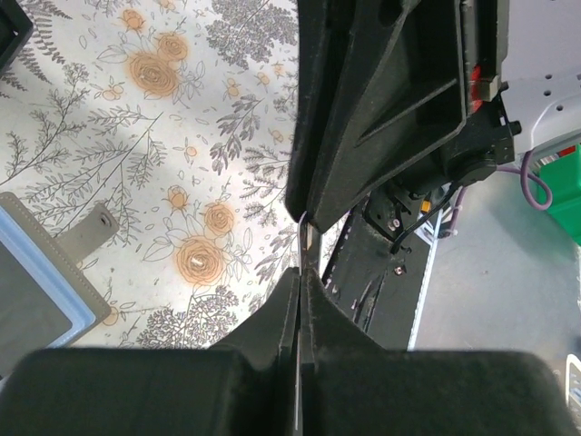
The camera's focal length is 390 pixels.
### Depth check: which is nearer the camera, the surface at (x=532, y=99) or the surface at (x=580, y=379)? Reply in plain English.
It's the surface at (x=532, y=99).

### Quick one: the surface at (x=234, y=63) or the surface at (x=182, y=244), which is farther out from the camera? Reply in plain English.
Farther: the surface at (x=234, y=63)

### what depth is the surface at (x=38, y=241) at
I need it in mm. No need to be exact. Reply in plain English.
Somewhere near 256 mm.

